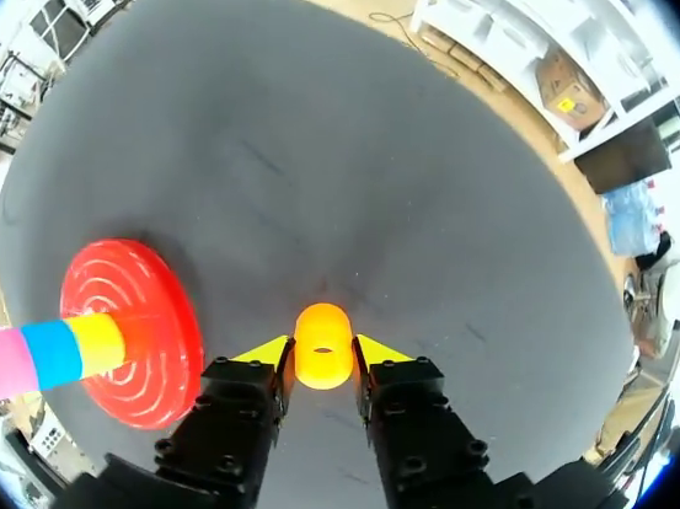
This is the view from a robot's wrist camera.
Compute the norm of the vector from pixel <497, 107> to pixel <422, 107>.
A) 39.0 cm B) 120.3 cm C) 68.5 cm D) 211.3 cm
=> B
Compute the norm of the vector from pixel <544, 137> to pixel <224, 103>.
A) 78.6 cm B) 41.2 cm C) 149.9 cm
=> C
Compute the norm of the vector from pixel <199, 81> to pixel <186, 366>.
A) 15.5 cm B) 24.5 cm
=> B
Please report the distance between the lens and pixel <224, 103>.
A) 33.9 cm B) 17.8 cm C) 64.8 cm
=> B
